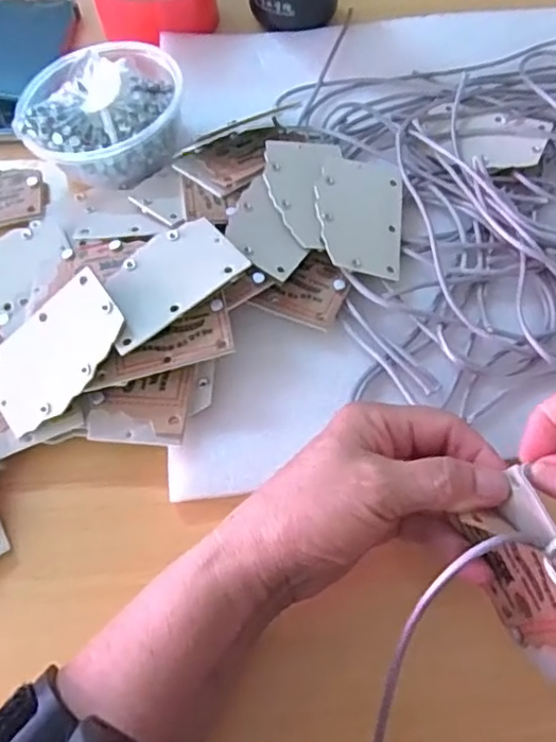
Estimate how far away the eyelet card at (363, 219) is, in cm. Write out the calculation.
Opposite edges: (358, 161), (358, 273)
Physical size ~ 7.0 cm
Apparent size = 273 - 161 = 112 px
Focal length ~ 640 px
Depth = focal length * physical size / apparent size = 640 * 7.0 / 112 = 40.0 cm
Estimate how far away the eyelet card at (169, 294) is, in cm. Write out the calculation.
Opposite edges: (115, 346), (244, 254)
Physical size ~ 8.9 cm
Apparent size = sqrt((244 - 115)**2 + (346 - 254)**2) = 158 px
Depth = focal length * physical size / apparent size = 640 * 8.9 / 158 = 36.1 cm
